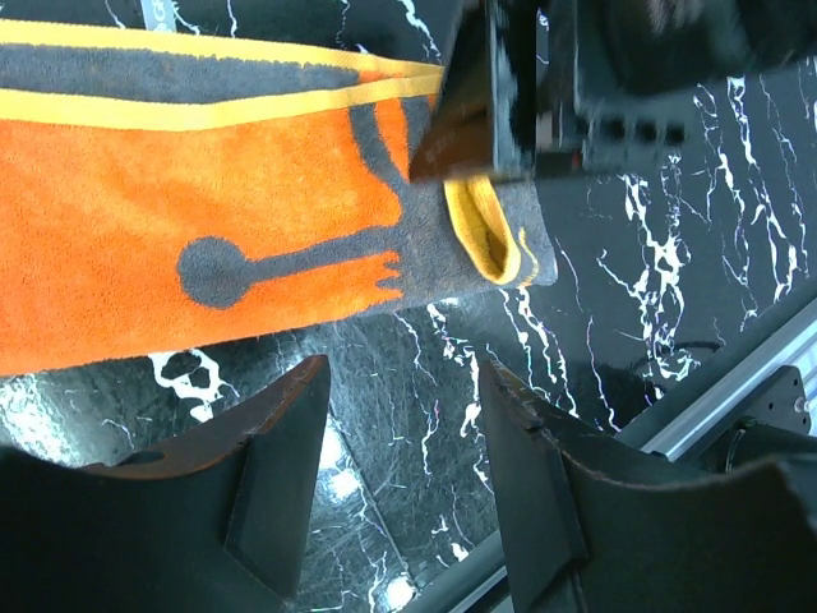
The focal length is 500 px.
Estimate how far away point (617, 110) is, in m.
0.158
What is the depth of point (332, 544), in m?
0.263
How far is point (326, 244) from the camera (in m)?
0.245
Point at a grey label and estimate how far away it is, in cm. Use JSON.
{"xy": [160, 24], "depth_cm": 21.7}
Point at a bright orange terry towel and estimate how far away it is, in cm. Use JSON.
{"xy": [208, 190], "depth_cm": 22.2}
